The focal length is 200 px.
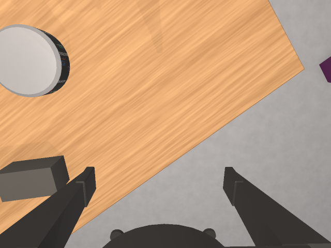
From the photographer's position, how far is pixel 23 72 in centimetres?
24.7

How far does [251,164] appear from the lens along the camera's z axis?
4.127 feet

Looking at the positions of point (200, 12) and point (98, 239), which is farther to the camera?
point (98, 239)

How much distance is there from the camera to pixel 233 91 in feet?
0.994

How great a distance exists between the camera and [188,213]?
1.320m

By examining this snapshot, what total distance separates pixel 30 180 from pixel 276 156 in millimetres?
1310

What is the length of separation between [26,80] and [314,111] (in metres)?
1.409

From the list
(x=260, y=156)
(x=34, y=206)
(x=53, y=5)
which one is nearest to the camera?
(x=53, y=5)

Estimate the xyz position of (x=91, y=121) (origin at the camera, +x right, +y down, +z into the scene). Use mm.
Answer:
(-109, -4, 302)

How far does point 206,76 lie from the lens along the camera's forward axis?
295mm

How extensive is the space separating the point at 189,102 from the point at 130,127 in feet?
0.316

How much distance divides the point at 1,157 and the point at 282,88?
1264mm

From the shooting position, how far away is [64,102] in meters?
0.292

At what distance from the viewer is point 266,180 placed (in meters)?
1.292

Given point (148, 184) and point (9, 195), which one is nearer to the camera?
point (9, 195)

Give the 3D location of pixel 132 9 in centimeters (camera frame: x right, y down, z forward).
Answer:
(-4.4, -15.1, 26.8)

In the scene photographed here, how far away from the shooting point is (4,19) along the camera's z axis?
262 millimetres

